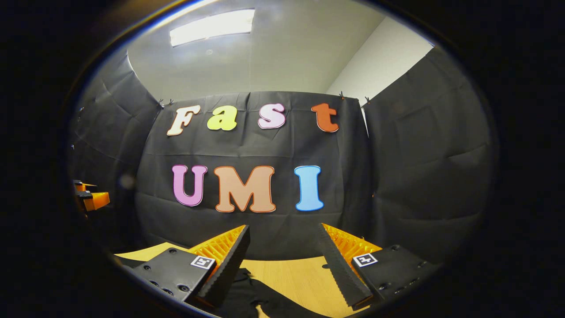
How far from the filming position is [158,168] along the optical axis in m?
0.828

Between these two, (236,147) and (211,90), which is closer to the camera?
(236,147)

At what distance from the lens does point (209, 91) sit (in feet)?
6.699

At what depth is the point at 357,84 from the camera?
1598 mm

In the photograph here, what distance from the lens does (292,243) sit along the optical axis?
80.0 centimetres

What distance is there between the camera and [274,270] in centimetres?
60.6

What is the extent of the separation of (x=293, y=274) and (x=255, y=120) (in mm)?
1128

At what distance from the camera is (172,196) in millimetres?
803

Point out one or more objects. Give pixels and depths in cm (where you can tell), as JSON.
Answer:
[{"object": "garment", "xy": [256, 302]}, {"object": "black cloth wall", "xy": [247, 146], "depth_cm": 93.7}]

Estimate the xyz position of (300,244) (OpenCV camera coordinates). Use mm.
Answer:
(137, 505, 800)

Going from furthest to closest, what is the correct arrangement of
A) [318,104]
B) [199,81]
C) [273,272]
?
[199,81]
[318,104]
[273,272]

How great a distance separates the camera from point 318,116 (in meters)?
1.067

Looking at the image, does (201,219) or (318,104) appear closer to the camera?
(201,219)

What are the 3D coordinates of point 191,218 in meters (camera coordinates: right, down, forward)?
(-0.570, 0.338, 0.785)

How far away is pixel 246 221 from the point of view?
0.813 meters

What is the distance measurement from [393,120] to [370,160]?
461 millimetres

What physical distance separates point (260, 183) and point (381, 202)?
923 mm

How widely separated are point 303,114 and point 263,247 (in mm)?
1109
